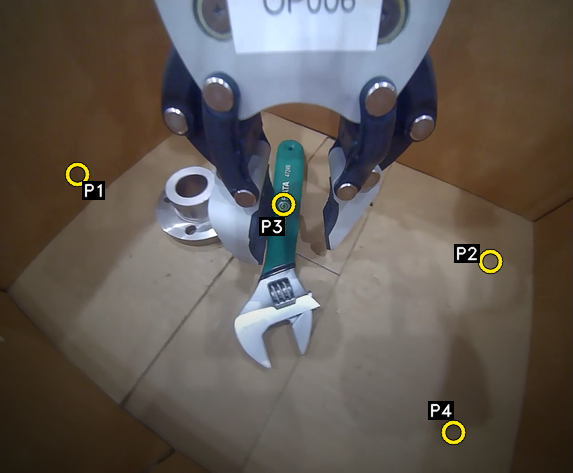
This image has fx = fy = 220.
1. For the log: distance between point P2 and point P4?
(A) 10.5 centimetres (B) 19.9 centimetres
(A) 10.5 centimetres
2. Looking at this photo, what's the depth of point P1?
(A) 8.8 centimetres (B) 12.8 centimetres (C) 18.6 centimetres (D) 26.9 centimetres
(B) 12.8 centimetres
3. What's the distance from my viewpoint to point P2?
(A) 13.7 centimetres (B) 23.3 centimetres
(A) 13.7 centimetres
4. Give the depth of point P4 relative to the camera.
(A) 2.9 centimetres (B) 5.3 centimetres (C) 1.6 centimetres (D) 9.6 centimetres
(D) 9.6 centimetres
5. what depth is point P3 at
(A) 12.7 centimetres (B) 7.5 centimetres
(A) 12.7 centimetres
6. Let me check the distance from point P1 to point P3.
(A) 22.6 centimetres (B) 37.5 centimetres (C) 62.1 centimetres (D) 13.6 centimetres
(D) 13.6 centimetres
